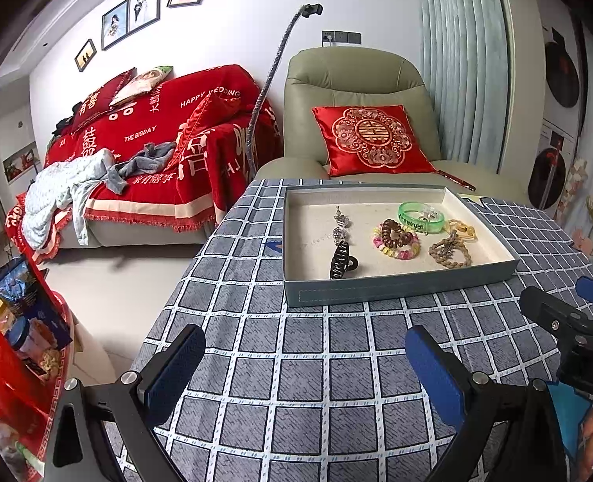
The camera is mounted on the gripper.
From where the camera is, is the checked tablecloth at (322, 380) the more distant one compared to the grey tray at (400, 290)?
No.
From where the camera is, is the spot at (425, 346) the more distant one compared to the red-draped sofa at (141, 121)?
No.
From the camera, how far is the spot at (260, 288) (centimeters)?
Approximately 25.1 cm.
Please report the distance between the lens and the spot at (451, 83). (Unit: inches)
Approximately 34.5 in.
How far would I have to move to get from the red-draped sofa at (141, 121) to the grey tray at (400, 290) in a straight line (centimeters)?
Approximately 179.3 cm.
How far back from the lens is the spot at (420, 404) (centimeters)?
Approximately 13.3 cm.
